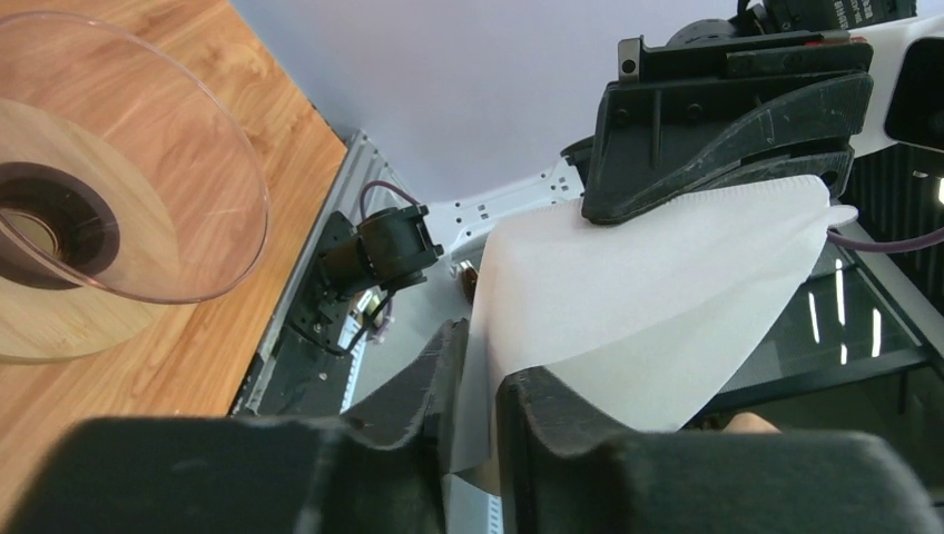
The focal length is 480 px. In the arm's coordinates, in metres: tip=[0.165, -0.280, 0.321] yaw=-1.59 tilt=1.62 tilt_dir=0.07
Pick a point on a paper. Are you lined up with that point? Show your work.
Paper: at (637, 305)
Going straight down, the gripper lands at: (476, 327)
Error right in the image ~ 0.008 m
Error up in the image ~ -0.006 m, ignoring height (the point only appears above the landing spot because of the viewpoint)
Image right, in the arm's axes = (cos(yaw), sin(yaw)) = (cos(-1.59), sin(-1.59)) = (-0.019, -1.000)
Image up, in the arm's axes = (-sin(yaw), cos(yaw)) = (1.000, -0.019)
Move = error right * image right + error up * image up = 0.008 * (-0.019, -1.000) + (-0.006) * (1.000, -0.019) = (-0.006, -0.008) m
Target = tip + move = (0.165, -0.280) + (-0.006, -0.008) = (0.159, -0.288) m
Distance to move = sqrt((-0.006)**2 + (-0.008)**2) = 0.010 m
Lined up (within 0.02 m)? 0.010 < 0.02, so yes
